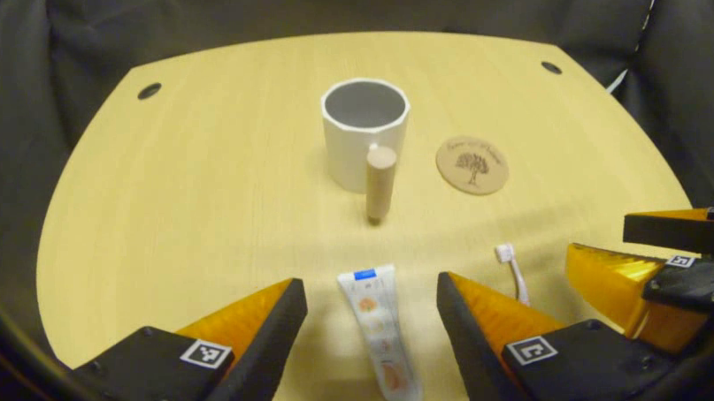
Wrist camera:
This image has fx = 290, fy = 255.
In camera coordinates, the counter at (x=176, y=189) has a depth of 0.28 meters.
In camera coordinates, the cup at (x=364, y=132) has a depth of 0.21 meters.
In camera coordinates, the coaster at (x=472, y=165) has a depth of 0.30 meters.
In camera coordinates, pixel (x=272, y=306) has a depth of 0.12 meters.
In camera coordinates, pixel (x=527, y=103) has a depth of 0.38 meters.
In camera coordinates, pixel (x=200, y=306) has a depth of 0.22 meters.
